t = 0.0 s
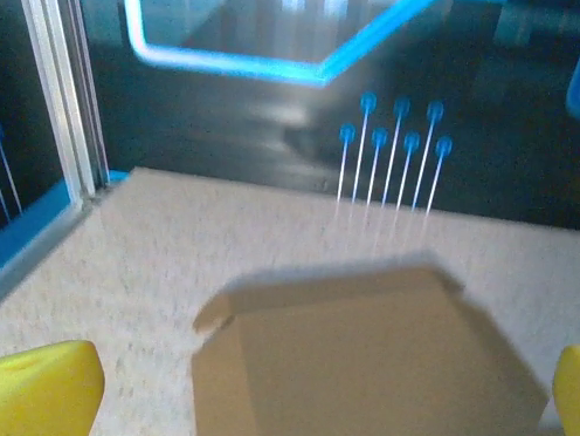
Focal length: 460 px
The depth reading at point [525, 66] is 440 mm.
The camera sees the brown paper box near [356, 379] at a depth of 346 mm.
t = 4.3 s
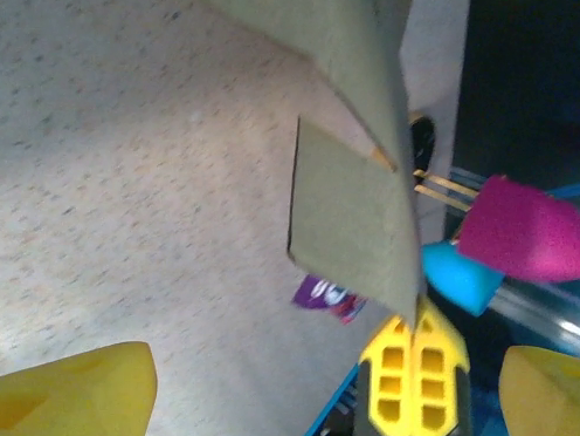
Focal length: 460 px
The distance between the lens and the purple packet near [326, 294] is 535 mm.
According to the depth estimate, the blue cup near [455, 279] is 569 mm from the camera.
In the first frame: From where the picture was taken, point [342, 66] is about 476 mm away.
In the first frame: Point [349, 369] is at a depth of 353 mm.
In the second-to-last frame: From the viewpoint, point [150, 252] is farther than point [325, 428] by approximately 145 mm.
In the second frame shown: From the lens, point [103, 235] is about 287 mm away.
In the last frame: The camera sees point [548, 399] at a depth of 72 mm.
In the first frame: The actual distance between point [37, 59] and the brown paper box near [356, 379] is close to 455 mm.
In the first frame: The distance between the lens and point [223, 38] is 484 mm.
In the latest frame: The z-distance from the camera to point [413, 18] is 460 mm.
